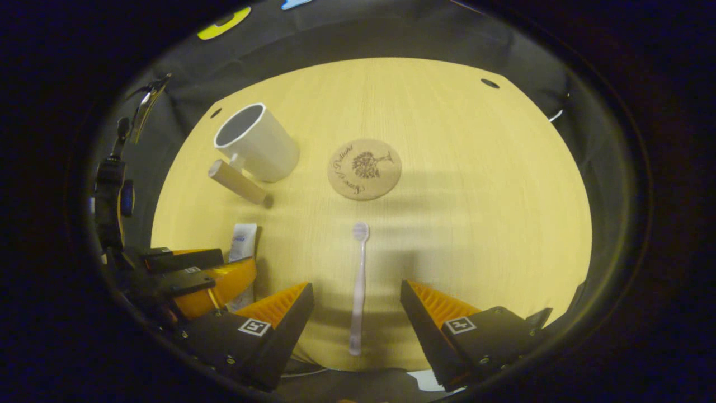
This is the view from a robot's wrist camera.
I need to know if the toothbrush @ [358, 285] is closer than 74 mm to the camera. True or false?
False.
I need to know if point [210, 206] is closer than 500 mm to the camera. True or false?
True.
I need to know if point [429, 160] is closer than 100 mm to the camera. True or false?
False.
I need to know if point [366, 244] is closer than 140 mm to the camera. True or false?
False.
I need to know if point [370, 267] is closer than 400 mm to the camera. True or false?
True.
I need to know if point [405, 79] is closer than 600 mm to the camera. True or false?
True.
